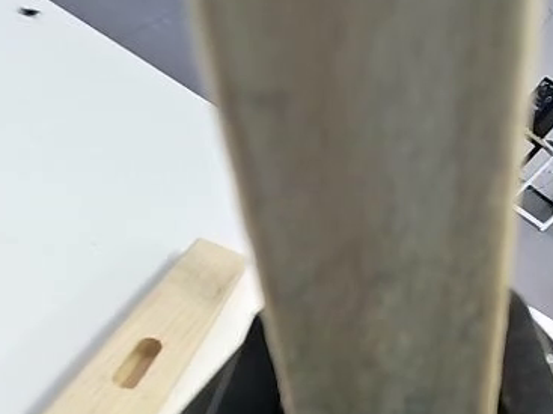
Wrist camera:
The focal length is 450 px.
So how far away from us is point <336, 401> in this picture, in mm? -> 52 millimeters
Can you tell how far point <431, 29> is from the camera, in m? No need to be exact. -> 0.04 meters
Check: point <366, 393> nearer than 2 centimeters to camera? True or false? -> false
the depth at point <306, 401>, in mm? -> 53 millimeters
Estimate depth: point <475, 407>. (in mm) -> 49 millimeters
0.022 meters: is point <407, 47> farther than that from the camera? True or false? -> true
